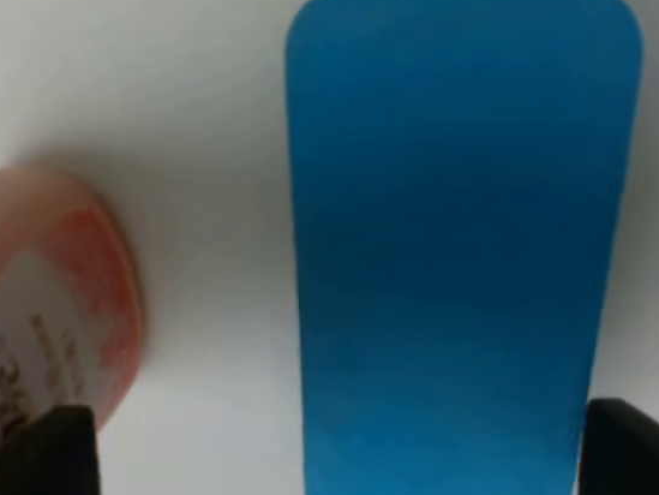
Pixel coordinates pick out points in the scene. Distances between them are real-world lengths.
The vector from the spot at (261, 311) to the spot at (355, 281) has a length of 33 millimeters.
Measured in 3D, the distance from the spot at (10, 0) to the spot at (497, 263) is 96 millimeters.
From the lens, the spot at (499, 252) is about 116 millimeters away.
